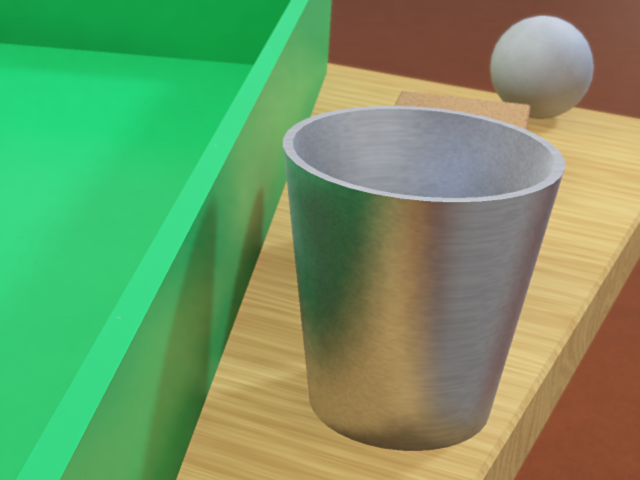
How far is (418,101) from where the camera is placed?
26.24 inches

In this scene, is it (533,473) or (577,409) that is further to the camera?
(577,409)

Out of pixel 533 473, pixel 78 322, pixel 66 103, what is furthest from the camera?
pixel 533 473

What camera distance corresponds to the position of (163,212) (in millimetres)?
556

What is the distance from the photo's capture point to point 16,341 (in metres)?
0.443

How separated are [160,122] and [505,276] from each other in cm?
33.2

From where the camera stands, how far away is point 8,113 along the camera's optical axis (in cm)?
66.7

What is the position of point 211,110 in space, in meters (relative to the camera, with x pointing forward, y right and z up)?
(0.691, -0.059, 0.070)

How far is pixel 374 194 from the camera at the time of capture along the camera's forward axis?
354 millimetres

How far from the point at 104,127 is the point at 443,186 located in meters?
0.273

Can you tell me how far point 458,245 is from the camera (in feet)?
1.181

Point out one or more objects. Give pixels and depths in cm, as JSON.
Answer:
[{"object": "ball", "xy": [542, 66], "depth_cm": 68.6}]

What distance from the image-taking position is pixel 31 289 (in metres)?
0.480

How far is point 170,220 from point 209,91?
36.7 centimetres

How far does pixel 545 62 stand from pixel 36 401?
379mm

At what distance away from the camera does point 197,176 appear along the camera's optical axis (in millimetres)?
398

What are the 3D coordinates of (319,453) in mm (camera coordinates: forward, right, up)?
(395, 0, -66)

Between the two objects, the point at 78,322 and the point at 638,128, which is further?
the point at 638,128
